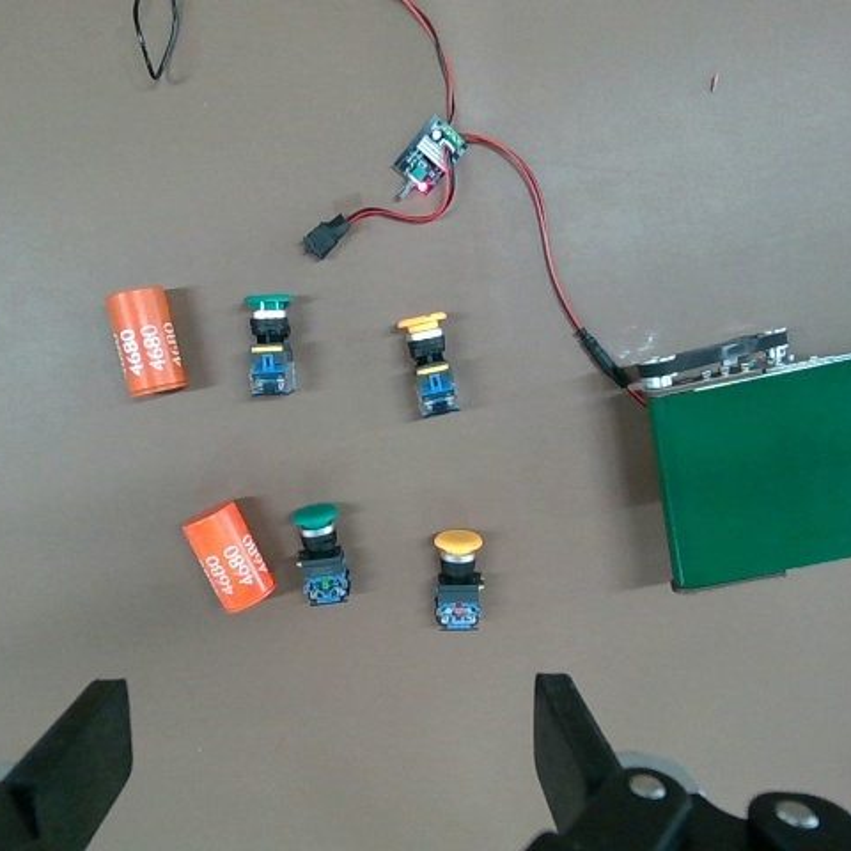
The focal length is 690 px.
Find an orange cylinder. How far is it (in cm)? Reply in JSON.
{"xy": [144, 332], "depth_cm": 52.0}
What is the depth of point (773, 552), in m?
0.51
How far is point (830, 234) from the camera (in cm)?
54.1
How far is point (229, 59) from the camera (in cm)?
52.5
